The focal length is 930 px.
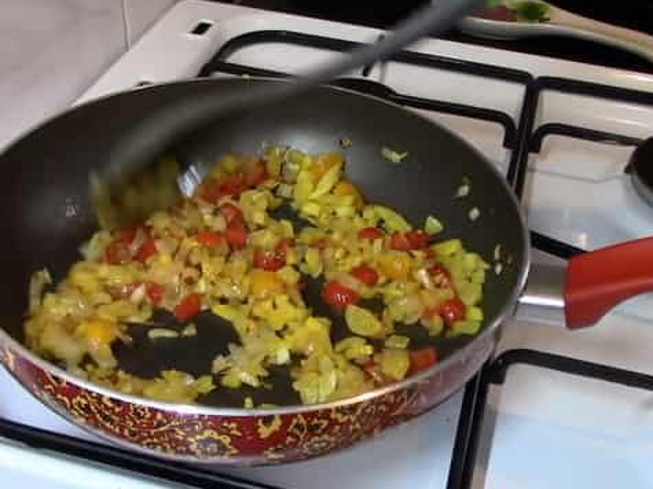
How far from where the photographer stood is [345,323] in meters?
0.64

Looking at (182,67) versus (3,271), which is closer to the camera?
(3,271)

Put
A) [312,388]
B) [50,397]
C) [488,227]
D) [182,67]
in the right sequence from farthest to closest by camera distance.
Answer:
[182,67]
[488,227]
[312,388]
[50,397]

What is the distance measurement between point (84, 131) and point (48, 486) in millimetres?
292

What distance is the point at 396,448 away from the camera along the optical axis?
0.54m

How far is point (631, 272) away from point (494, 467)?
14 centimetres

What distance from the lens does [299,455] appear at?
0.48m

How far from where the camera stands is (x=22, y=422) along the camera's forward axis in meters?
0.54

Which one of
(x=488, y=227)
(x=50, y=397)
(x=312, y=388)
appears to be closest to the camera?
(x=50, y=397)

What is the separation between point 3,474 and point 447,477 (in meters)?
0.24

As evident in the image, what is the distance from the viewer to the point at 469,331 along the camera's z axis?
0.62 m

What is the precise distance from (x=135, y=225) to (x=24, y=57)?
0.16m

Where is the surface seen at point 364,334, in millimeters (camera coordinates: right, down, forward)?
(26, 60, 623)

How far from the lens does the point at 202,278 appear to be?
652 mm

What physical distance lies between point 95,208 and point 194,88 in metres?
0.12

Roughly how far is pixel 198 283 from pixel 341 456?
18 centimetres

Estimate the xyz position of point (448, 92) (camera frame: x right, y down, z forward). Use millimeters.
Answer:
(112, -138, 849)

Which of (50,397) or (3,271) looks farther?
(3,271)

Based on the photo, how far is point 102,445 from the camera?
20.0 inches

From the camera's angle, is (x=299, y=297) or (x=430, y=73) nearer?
(x=299, y=297)

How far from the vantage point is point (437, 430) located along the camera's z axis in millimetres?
552

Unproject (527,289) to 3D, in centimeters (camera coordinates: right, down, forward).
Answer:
(12, 3, 54)

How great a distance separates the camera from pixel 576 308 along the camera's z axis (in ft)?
1.74
